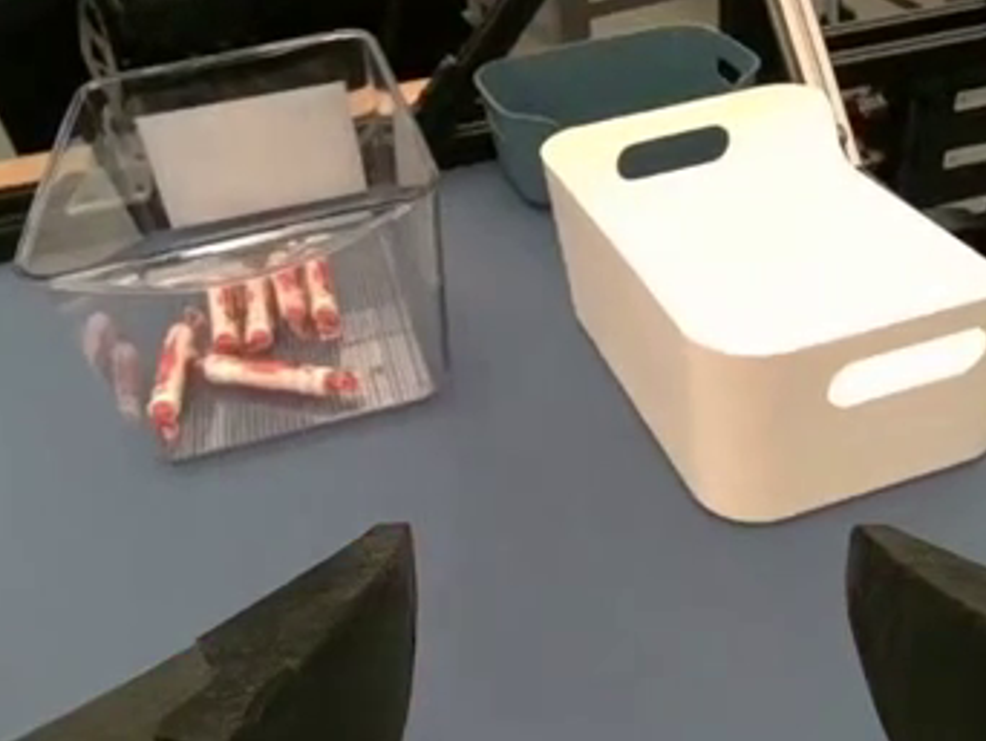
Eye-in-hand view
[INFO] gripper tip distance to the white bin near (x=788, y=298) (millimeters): 351
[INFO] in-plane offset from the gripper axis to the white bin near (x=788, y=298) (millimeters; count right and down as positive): (100, 40)
